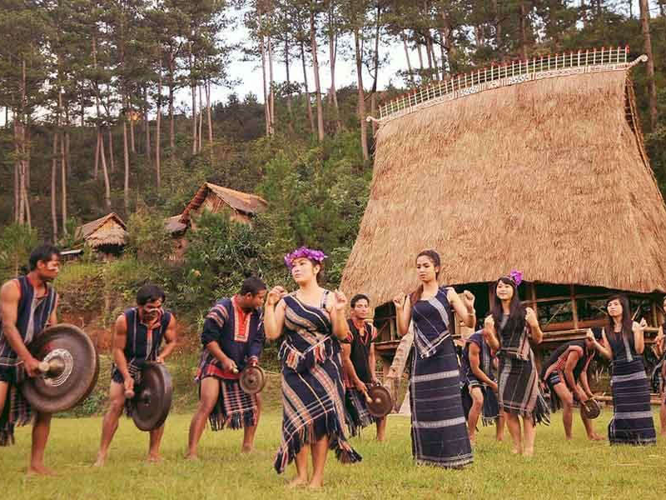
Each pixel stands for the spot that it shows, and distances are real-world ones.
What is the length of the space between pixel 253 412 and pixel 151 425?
136 cm

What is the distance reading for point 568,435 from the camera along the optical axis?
9.93 meters

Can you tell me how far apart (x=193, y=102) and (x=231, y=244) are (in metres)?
24.4

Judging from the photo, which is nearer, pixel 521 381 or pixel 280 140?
pixel 521 381

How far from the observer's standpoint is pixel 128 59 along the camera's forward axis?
4716cm

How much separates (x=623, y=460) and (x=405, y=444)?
2.55 metres

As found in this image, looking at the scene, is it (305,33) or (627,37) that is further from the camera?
(305,33)

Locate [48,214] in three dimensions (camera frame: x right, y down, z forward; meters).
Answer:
(-16.23, -2.02, 44.40)

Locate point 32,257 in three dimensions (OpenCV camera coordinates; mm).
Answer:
(-2407, 63, 6221)

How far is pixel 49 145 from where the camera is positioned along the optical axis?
164ft

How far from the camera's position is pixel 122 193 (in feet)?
147

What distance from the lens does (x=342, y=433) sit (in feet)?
19.1

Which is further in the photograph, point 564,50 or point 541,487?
point 564,50

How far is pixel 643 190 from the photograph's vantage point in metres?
19.4

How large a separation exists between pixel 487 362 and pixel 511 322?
1947 millimetres

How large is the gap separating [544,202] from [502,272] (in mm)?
2236

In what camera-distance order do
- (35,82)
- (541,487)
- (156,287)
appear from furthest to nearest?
(35,82), (156,287), (541,487)

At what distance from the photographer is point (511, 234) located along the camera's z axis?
745 inches

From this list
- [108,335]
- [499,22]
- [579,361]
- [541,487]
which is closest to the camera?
[541,487]

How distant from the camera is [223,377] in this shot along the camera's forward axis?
8.07 meters

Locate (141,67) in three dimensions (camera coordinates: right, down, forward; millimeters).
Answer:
(-11026, -10498, 44834)

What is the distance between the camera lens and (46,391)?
20.0 feet

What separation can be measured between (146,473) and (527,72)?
703 inches
